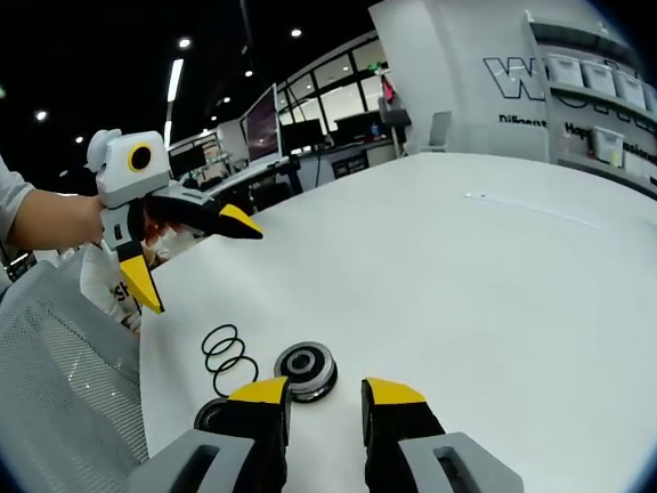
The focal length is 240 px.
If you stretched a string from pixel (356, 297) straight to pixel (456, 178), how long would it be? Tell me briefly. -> Around 19.3 in.
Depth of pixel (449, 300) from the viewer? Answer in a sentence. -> I'd say 7.5 in.
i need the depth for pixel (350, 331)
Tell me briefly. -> Somewhere near 7.5 in.
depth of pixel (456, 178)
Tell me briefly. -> Approximately 21.4 in.
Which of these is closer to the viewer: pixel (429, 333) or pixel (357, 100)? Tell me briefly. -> Pixel (429, 333), I think.
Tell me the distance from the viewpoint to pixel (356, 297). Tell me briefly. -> 9.0 in from the camera.
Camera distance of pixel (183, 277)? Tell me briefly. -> 14.9 in, roughly.
